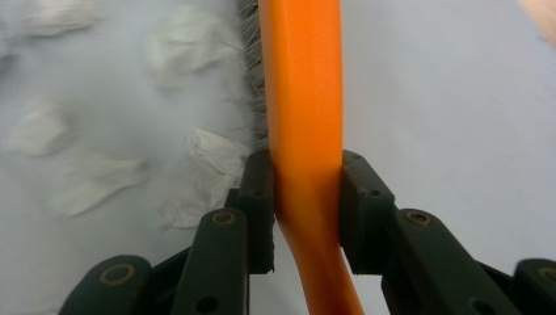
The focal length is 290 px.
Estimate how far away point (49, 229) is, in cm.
14.2
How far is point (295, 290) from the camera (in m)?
0.159
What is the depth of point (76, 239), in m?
0.144
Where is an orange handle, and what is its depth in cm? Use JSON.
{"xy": [299, 22], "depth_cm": 8.0}
